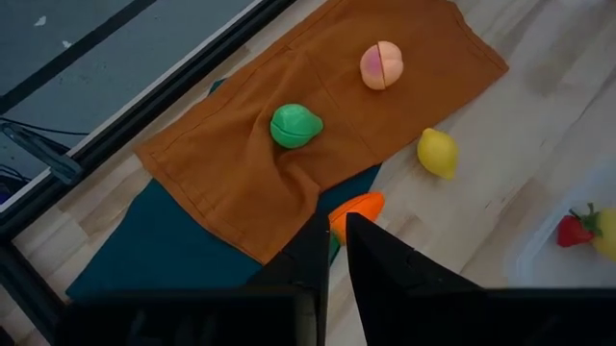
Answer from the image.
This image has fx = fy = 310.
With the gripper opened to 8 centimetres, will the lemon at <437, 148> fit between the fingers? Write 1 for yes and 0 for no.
1
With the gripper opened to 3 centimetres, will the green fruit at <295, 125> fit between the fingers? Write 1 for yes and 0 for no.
0
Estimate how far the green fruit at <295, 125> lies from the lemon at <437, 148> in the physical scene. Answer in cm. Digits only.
16.0
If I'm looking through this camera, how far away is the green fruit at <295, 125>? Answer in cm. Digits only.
34.2
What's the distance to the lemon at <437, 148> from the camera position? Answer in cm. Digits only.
34.9
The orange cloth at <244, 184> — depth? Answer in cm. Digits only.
34.1
